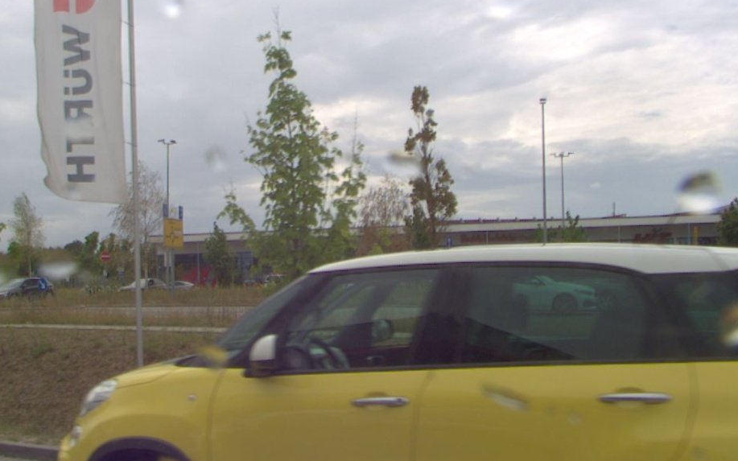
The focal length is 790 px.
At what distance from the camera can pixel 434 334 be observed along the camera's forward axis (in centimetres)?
359

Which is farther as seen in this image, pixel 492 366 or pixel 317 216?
pixel 317 216

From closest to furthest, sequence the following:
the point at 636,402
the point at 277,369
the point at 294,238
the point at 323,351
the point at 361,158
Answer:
the point at 636,402, the point at 277,369, the point at 323,351, the point at 361,158, the point at 294,238

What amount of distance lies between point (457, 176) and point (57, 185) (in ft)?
32.6

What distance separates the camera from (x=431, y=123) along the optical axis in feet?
64.6

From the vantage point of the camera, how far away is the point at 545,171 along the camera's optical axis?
4534 centimetres

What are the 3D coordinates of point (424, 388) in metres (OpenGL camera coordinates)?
(0.24, -0.68, -3.52)

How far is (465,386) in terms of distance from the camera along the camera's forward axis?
3.48m

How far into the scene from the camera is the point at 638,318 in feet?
11.3

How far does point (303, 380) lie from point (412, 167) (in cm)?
1585

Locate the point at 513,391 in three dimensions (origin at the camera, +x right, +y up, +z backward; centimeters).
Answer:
(60, -66, -341)

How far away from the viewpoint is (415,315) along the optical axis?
364cm

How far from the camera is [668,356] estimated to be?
10.9 ft

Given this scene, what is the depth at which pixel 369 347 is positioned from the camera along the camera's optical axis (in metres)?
3.55

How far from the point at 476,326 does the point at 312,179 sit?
6.83 meters

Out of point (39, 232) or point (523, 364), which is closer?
point (523, 364)

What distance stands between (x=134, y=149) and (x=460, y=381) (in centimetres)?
1027

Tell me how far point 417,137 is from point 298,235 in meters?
10.00

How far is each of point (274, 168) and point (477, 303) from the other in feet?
25.4

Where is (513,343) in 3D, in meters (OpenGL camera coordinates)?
(0.62, -0.48, -3.52)

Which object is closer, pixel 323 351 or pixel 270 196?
pixel 323 351

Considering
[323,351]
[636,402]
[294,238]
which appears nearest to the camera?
[636,402]

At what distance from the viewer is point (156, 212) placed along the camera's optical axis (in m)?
46.2
